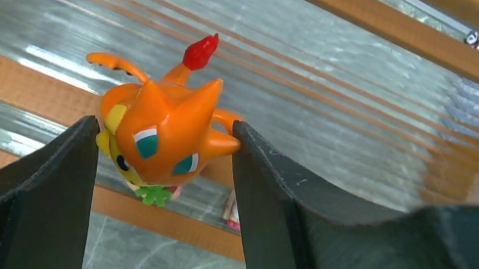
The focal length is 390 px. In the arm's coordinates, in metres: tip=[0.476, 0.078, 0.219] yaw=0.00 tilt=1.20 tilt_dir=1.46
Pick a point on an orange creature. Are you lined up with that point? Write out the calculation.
Orange creature: at (166, 124)
Going straight down, the gripper lands at: (168, 128)
Offset right in the image ≈ -0.005 m
Offset up in the image ≈ -0.003 m
Image right, in the arm's axes = (cos(yaw), sin(yaw)) = (cos(0.00), sin(0.00)) = (1.000, 0.000)
Image up, in the arm's axes = (-sin(yaw), cos(yaw)) = (0.000, 1.000)
Move = offset right × image right + offset up × image up = -0.005 × (1.000, 0.000) + (-0.003) × (0.000, 1.000) = (-0.005, -0.003) m
Target = tip + move = (0.476, 0.078) + (-0.005, -0.003) = (0.471, 0.075) m
Distance to move = √((-0.005)² + (-0.003)²) = 0.006 m
Lined up (within 0.02 m)? 0.006 < 0.02, so yes
